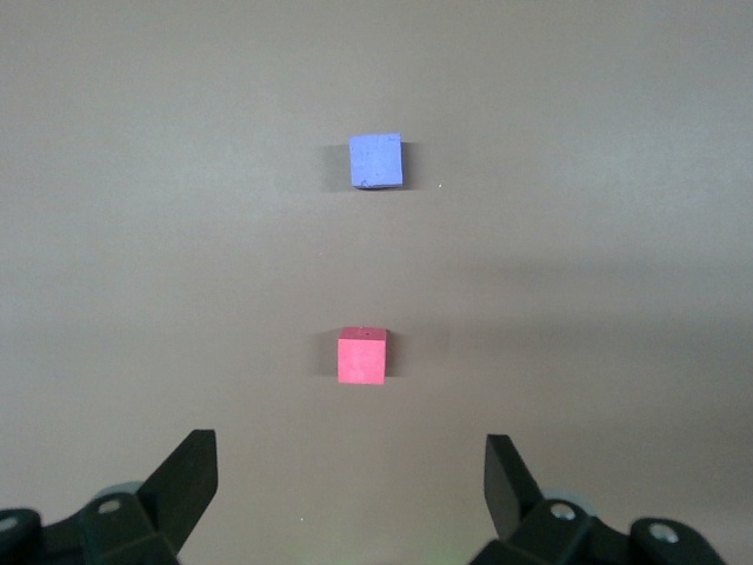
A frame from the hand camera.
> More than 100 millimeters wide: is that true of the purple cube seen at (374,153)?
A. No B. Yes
A
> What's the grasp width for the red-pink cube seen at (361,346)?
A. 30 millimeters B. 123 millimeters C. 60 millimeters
C
